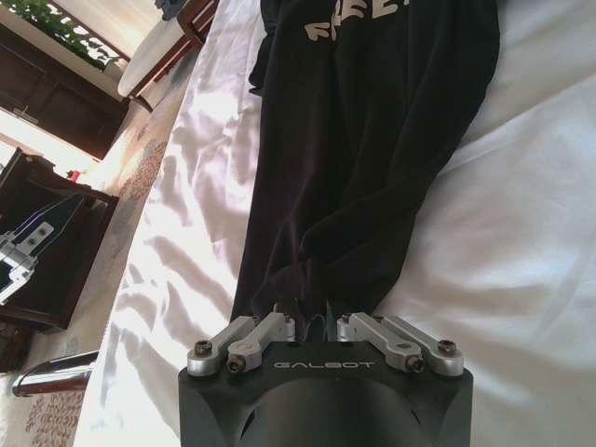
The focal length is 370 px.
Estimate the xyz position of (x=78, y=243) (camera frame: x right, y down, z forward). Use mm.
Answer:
(-1832, 150, 3092)

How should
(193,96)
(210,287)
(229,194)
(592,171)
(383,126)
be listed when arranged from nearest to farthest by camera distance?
(592,171)
(383,126)
(210,287)
(229,194)
(193,96)

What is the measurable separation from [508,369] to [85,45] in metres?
5.879

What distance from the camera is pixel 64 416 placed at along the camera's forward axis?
2.016 metres

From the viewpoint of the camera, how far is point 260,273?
13.23 inches

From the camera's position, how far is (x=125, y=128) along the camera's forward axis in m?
4.411

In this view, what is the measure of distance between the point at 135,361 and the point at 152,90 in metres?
4.489

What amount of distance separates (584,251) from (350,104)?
240 mm

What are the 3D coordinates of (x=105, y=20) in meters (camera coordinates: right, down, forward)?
(-1.982, -2.179, 3.816)

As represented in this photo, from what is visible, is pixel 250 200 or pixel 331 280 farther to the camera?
pixel 250 200

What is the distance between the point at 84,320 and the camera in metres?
2.556

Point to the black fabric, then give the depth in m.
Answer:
[372,158], 0.313 m

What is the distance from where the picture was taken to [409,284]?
248 millimetres

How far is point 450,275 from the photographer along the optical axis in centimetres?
23.3

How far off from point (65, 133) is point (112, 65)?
4.416 ft

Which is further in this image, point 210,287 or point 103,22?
point 103,22

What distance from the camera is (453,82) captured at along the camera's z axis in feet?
0.941

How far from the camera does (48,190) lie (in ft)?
10.175
